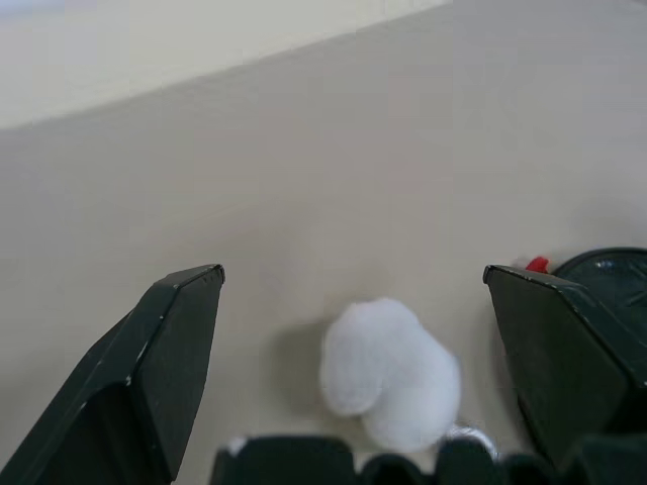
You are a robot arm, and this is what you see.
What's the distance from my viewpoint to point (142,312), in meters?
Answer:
Approx. 0.069 m
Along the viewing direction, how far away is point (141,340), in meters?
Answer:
Approx. 0.063 m
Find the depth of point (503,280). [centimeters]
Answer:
Approx. 9.7 cm
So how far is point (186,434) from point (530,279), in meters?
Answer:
Approx. 0.075 m
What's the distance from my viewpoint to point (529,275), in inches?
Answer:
Approx. 3.4 in
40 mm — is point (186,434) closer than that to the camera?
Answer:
Nope
